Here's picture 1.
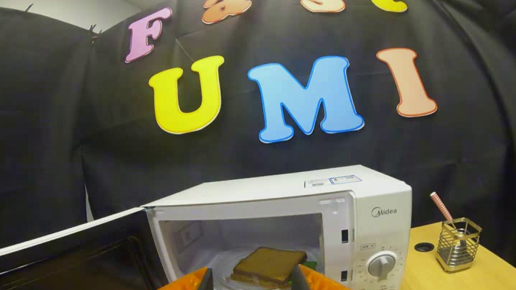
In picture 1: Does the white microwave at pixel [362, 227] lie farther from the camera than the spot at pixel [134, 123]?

No.

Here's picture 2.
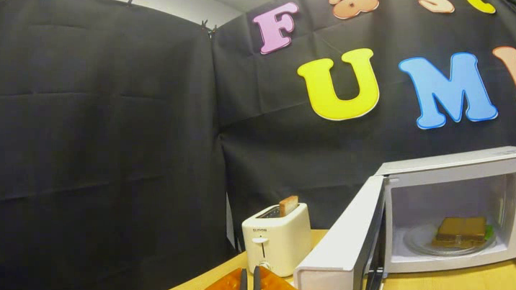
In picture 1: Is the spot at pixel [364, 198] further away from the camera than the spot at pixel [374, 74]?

No.

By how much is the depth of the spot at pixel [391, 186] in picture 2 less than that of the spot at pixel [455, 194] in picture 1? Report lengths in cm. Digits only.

17.4

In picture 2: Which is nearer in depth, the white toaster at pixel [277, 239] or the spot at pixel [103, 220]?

white toaster at pixel [277, 239]

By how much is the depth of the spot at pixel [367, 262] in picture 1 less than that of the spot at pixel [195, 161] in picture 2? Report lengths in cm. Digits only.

82.7

